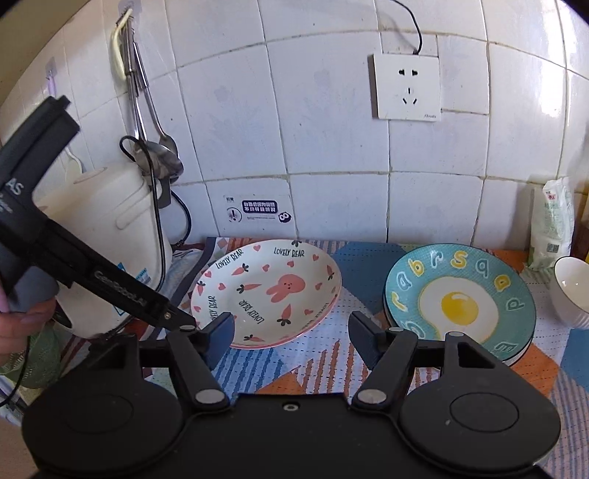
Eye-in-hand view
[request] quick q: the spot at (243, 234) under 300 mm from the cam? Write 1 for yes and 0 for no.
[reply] 0
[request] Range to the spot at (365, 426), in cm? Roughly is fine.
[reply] About 5 cm.
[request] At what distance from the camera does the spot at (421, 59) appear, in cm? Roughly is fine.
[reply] Roughly 24 cm from the viewpoint.
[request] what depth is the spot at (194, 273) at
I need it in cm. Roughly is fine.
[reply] I'd say 42 cm.
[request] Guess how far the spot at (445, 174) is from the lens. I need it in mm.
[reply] 327 mm, roughly.
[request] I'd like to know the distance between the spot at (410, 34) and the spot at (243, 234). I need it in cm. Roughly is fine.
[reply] Approximately 40 cm.
